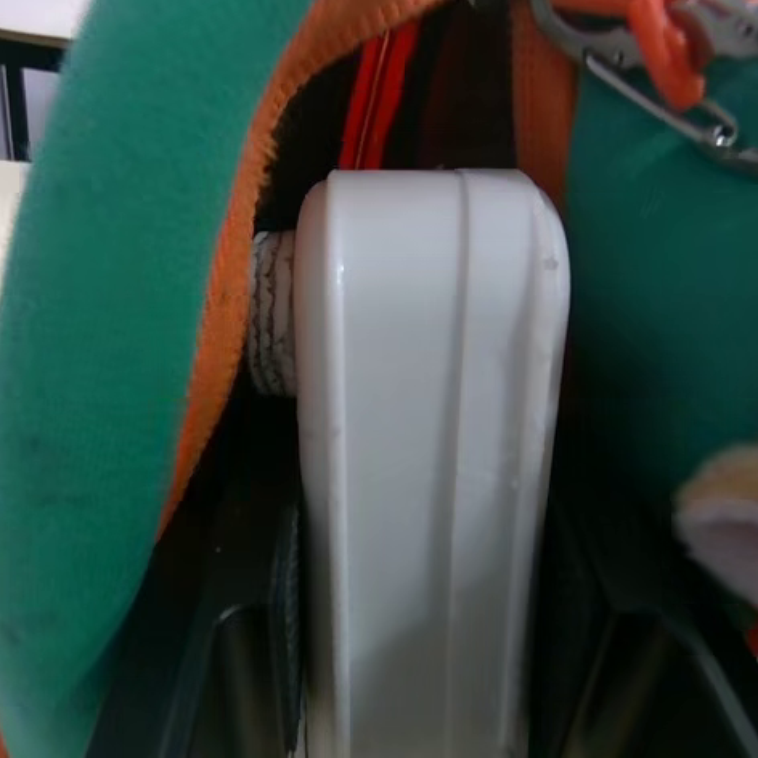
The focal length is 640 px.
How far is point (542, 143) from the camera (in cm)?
6.7
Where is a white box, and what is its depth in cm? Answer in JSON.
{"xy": [434, 471], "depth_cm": 6.1}
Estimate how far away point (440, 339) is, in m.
0.060
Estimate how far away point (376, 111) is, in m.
0.076
